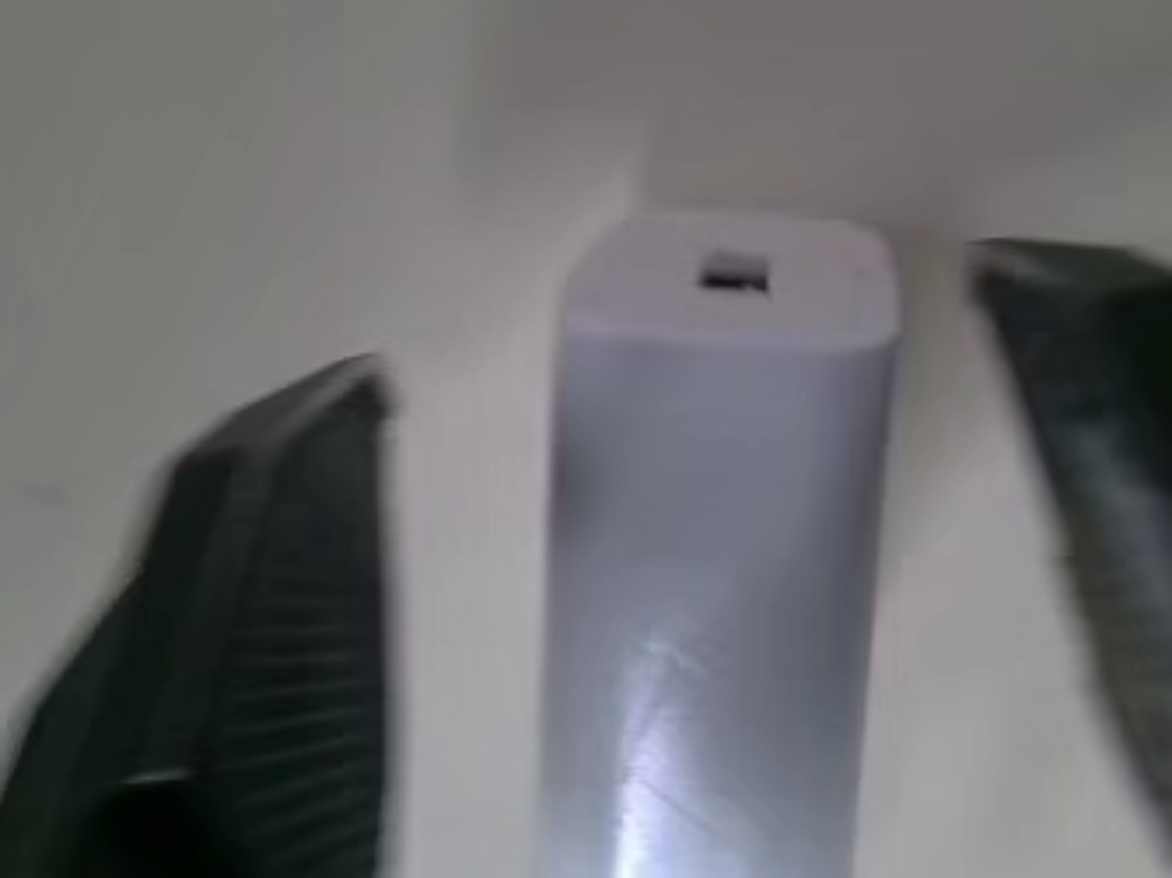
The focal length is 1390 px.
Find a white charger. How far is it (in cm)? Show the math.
Position in the image: (725, 571)
Opposite edges: (546, 575), (874, 603)
Apparent span = √((874 − 546)² + (603 − 575)²) = 329 px
Actual span ≈ 2.3 cm
Distance = focal length × actual span / apparent span = 1390 × 2.3 / 329 = 9.7 cm
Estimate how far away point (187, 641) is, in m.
0.071
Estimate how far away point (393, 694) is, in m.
0.098
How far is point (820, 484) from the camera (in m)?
0.094
